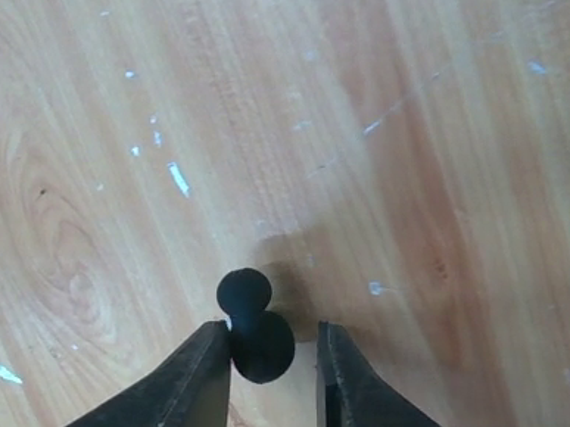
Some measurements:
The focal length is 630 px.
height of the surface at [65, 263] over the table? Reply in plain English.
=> Its height is 0 millimetres.
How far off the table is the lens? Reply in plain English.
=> It's 129 millimetres up.
